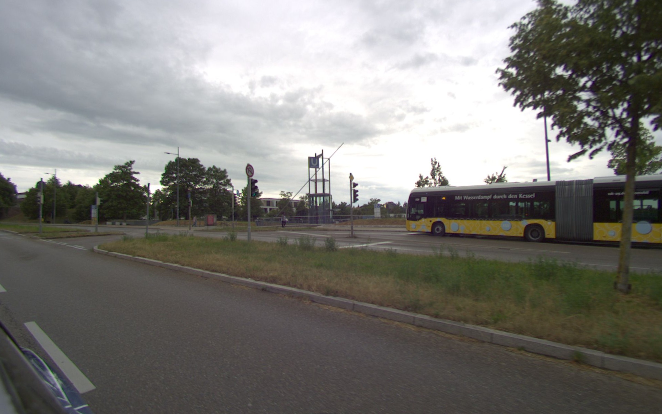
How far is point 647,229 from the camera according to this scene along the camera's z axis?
15.5 m

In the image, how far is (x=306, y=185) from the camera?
174 ft

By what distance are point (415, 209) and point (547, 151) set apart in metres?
8.93

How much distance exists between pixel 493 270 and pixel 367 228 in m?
30.7

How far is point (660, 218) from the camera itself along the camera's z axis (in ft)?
50.0

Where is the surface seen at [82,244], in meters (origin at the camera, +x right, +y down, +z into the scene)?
(-13.91, 2.16, 19.66)

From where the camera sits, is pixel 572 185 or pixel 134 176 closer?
pixel 572 185

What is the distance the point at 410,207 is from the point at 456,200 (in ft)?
11.8

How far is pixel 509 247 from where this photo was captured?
17.3 metres

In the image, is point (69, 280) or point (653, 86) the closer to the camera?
point (653, 86)

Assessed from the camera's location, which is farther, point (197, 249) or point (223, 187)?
point (223, 187)

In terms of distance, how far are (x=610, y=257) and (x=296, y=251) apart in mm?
12016

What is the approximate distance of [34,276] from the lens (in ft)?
29.3

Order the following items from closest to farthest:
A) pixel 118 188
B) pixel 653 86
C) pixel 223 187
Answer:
1. pixel 653 86
2. pixel 118 188
3. pixel 223 187

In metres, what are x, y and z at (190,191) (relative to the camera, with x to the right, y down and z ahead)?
(-28.14, -2.97, 71.48)

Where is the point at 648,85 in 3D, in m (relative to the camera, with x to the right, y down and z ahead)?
(4.09, -1.48, 4.36)

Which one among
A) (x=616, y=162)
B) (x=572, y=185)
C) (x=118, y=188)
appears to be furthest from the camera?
(x=118, y=188)

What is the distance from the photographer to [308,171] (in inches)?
2111

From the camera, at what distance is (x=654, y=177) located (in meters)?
15.5

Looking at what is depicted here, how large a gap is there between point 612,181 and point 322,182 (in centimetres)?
3899

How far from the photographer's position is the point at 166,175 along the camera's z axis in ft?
238

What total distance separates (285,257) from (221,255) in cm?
209

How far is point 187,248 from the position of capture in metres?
13.8
